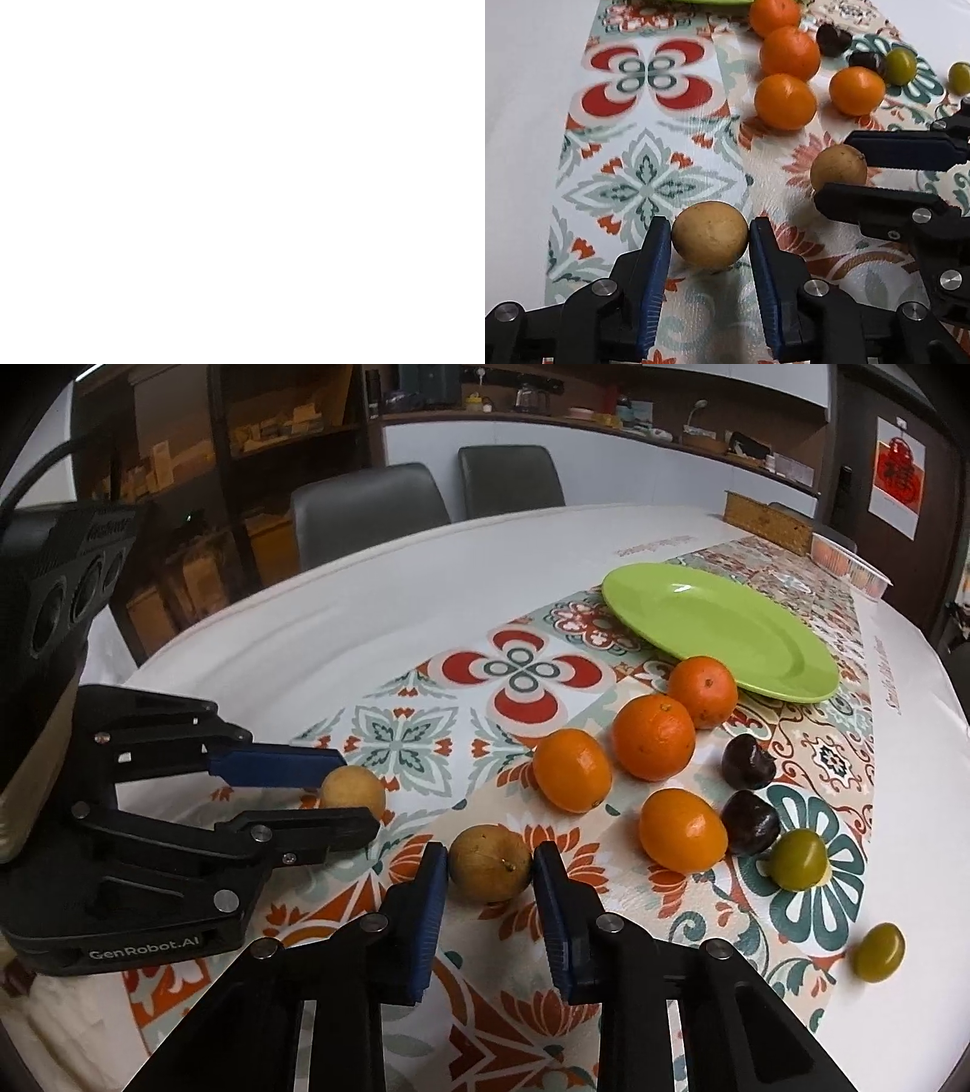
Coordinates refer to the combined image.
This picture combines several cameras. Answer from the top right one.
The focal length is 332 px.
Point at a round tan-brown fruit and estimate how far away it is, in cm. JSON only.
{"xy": [709, 234], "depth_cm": 11.3}
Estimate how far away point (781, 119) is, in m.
0.172
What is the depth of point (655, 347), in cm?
11.2
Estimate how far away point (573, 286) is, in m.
0.126
